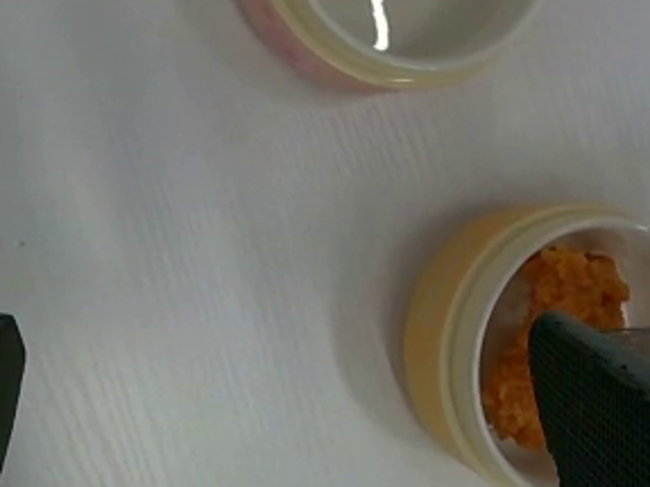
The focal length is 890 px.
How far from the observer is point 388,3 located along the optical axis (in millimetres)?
340

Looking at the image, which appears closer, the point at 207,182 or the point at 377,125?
the point at 207,182

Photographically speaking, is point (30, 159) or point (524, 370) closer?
point (30, 159)

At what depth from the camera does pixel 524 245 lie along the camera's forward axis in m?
0.326

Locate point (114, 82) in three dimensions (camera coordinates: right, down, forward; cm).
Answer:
(-7.7, -5.8, 31.5)

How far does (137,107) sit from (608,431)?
0.239 meters

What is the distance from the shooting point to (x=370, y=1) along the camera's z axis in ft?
1.107

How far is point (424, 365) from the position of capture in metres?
0.341

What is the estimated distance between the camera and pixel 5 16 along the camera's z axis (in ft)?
0.983

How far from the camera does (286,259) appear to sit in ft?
1.125

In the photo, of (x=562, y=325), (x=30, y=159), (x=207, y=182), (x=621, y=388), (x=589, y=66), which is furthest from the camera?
(x=589, y=66)

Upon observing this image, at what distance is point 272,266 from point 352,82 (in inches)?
2.98

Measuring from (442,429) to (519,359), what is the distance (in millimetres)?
41

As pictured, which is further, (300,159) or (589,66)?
(589,66)

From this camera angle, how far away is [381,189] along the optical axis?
0.355 meters

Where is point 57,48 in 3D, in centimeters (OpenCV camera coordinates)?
(-9.5, -6.9, 30.7)

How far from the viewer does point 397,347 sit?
1.189 ft

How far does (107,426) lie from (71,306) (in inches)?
1.84

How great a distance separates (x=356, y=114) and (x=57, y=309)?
0.448ft

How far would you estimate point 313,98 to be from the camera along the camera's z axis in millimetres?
343

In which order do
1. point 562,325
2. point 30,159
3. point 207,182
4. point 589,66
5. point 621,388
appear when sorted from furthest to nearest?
point 589,66 → point 207,182 → point 30,159 → point 562,325 → point 621,388

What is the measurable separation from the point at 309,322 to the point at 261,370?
26 mm

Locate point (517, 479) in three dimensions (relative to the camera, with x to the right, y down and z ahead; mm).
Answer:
(69, 85, 329)
